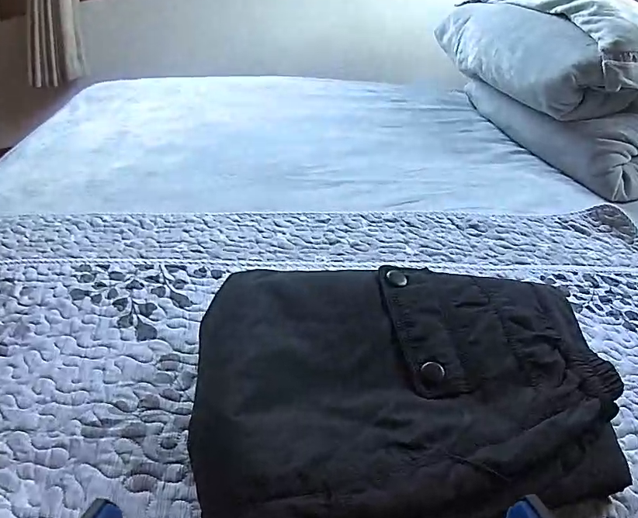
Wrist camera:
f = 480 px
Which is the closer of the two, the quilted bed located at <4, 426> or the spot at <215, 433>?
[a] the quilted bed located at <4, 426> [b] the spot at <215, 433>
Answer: b
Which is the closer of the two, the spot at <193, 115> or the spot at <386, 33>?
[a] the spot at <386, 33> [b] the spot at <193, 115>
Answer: b
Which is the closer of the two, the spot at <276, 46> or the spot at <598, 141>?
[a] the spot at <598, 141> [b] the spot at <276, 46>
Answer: a
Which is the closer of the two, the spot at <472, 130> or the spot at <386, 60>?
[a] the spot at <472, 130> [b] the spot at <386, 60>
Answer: a
